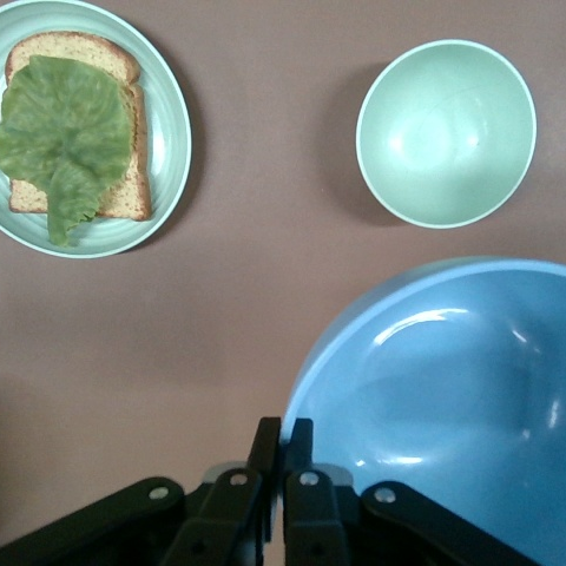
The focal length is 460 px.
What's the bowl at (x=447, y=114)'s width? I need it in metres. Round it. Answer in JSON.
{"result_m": 0.14}
